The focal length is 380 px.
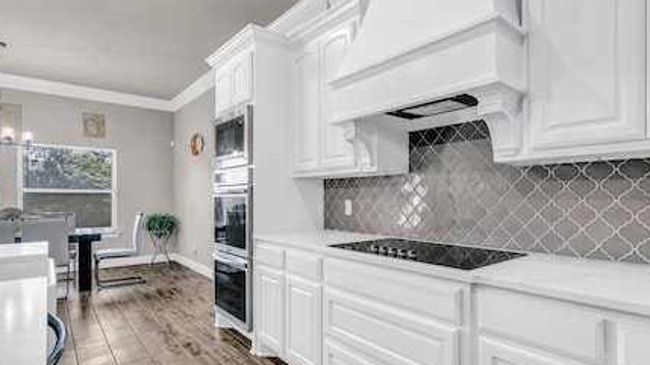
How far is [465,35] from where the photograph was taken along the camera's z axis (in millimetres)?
1550

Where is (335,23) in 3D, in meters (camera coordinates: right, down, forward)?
(0.10, -1.08, 2.70)

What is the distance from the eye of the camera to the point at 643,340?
0.94 m

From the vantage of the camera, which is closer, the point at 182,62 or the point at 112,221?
the point at 182,62

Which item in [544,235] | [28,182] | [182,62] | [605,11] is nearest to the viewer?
[605,11]

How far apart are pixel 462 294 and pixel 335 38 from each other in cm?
197

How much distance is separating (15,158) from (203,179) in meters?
2.53

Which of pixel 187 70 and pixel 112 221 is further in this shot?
pixel 112 221

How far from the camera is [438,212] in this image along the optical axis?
90.2 inches

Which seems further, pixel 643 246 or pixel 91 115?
pixel 91 115

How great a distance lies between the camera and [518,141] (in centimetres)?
156

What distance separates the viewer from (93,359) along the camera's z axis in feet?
9.69

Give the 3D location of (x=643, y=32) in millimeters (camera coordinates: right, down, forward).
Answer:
(1087, -512, 1199)

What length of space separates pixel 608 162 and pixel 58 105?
6999mm

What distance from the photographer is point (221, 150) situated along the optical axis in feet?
11.6

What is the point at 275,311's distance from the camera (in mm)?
2656

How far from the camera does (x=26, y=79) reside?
19.8 ft

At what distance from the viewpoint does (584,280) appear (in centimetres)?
120

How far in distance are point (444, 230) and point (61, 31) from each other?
4.33 meters

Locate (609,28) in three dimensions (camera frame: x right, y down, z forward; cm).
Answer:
(103, -56, 128)

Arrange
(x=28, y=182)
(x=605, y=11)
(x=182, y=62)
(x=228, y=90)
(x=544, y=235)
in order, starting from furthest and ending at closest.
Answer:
1. (x=28, y=182)
2. (x=182, y=62)
3. (x=228, y=90)
4. (x=544, y=235)
5. (x=605, y=11)

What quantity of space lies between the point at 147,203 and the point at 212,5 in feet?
13.7

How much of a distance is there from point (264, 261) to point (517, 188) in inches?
70.7
